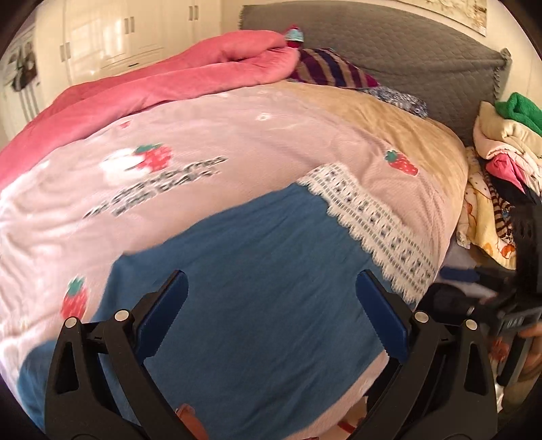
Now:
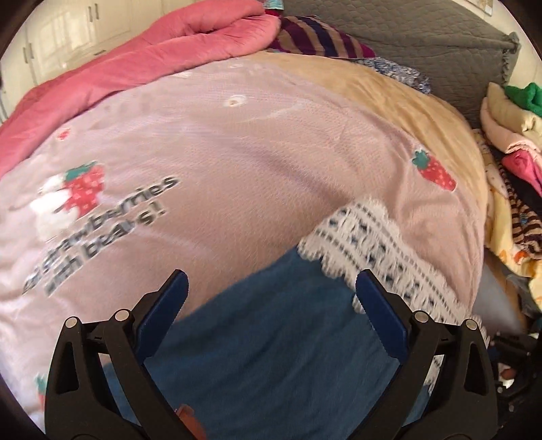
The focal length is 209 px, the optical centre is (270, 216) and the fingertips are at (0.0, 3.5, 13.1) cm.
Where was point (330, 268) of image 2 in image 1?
[313, 190]
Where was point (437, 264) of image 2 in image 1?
[394, 209]
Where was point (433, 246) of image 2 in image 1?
[390, 200]
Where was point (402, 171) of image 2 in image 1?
[373, 161]
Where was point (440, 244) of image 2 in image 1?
[397, 200]
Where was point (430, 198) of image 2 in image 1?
[392, 176]
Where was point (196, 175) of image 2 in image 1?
[239, 156]
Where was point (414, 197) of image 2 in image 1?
[379, 175]
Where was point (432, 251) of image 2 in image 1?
[389, 202]
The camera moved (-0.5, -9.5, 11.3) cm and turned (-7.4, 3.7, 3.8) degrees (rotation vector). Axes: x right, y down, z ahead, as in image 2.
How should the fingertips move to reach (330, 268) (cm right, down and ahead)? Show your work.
Same point in image 1: (313, 190)
Lens distortion: small
Corrected for the turn = (313, 190) rotated by (7.4, -3.7, -3.8) degrees = (297, 160)
Disparity in y = 160 - 268 = -108 px
Pixels from centre = 160 - 216 = -56 px
Depth = (focal length * move down - pixels from centre * move ahead) / disparity = (209 * (-9.5) - (-56) * 11.3) / (-108) = (-1985.5 - (-632.8)) / (-108) = -1352.7 / (-108) = 12.5 cm
Right of the camera ~ 3.8 cm
Down from the camera ~ 3.3 cm
Offset = (right, down, depth) - fingertips = (3.8, 3.3, 12.5) - (0.0, 3.5, 13.1) = (3.8, -0.2, -0.6) cm
Between the fingers? maybe
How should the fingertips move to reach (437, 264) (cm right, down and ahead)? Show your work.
Same point in image 1: (394, 209)
Lens distortion: too large to triangulate
Estimated depth ~ 13.8 cm
Right of the camera ~ 14.9 cm
Down from the camera ~ 4.3 cm
Offset = (right, down, depth) - fingertips = (14.9, 4.3, 13.8) - (0.0, 3.5, 13.1) = (14.9, 0.8, 0.7) cm
Between the fingers? no
